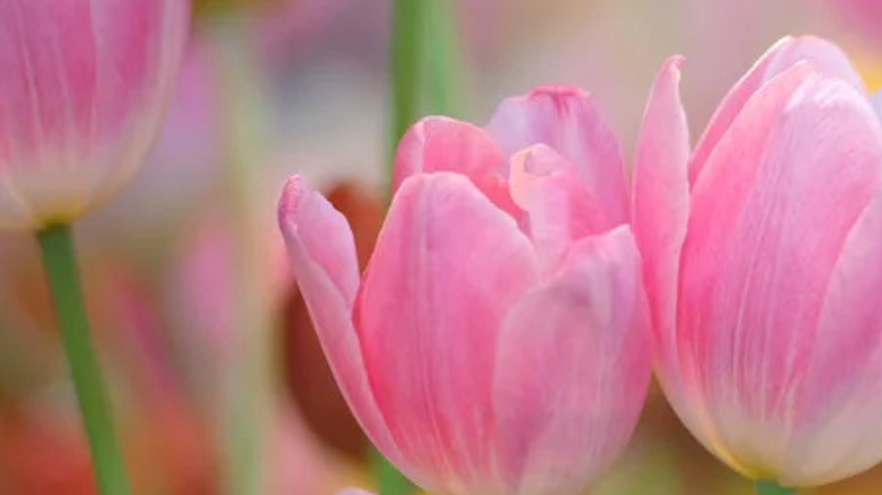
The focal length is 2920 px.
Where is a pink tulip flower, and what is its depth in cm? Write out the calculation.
Pixel: (816, 261)
Endpoints: (789, 484), (836, 49)
Apparent size = √((836 - 789)² + (484 - 49)²) = 438 px
Real size ≈ 6.1 cm
Distance from the camera = focal length × real size / apparent size = 2920 × 6.1 / 438 = 40.7 cm
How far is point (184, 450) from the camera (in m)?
0.566
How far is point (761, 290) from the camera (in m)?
0.406
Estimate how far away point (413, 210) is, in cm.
40.5
